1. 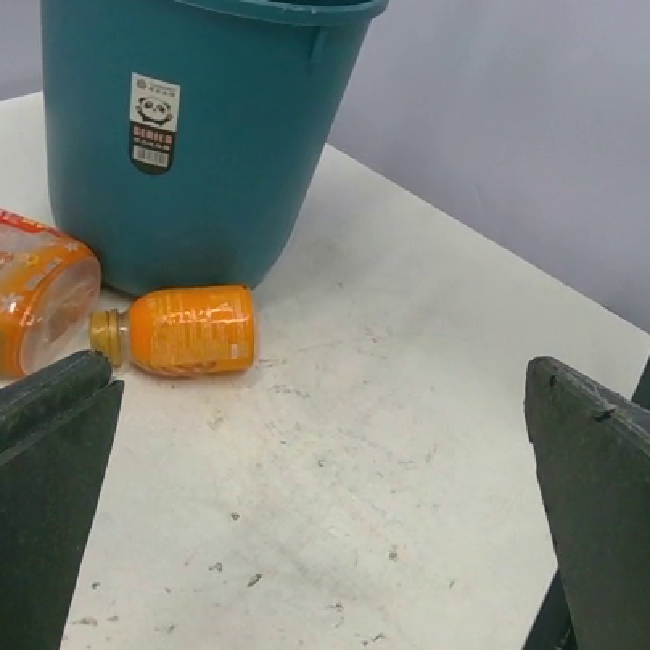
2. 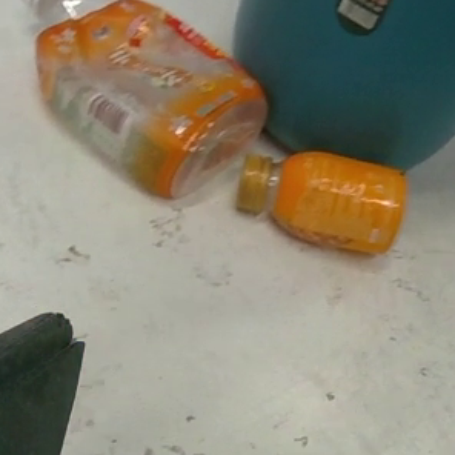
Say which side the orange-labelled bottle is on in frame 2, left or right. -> right
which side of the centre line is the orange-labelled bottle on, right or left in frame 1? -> left
